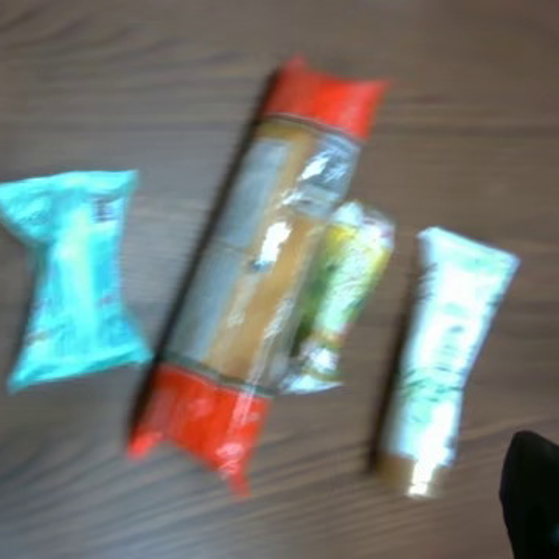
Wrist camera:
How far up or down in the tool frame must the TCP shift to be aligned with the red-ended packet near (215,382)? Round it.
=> 12 cm down
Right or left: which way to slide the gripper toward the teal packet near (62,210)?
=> Left
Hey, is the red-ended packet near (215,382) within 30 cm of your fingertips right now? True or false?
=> True
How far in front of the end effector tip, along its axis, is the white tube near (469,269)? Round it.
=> 30 cm
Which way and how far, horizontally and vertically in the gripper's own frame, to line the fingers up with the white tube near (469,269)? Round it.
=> 20 cm right, then 10 cm down
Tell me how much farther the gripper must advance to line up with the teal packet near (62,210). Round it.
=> 22 cm
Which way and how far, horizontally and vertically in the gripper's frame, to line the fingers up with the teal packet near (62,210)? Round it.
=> 10 cm left, then 2 cm down
